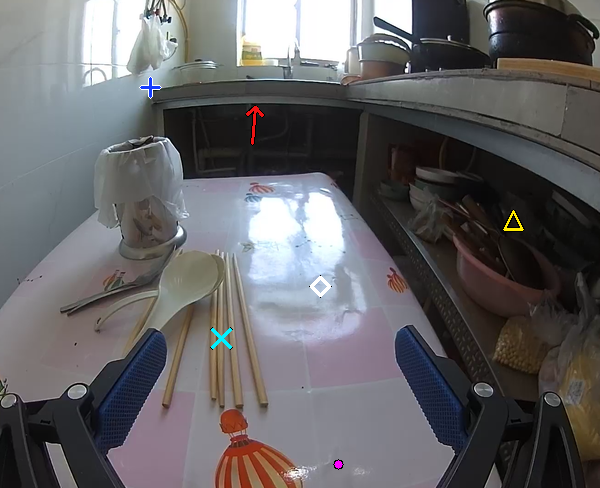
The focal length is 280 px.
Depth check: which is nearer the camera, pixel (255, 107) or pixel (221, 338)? Pixel (221, 338), by the look of it.
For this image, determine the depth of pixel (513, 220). I'd say 59.6 cm.
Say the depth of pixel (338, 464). Approximately 15.7 cm.
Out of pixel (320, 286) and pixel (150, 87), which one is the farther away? Farther: pixel (150, 87)
